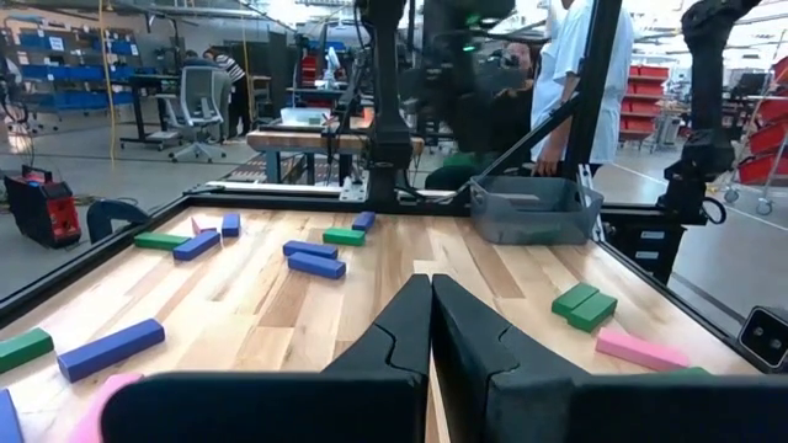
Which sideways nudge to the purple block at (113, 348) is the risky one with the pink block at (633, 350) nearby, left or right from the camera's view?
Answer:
right
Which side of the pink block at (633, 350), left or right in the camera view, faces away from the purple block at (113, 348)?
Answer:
right
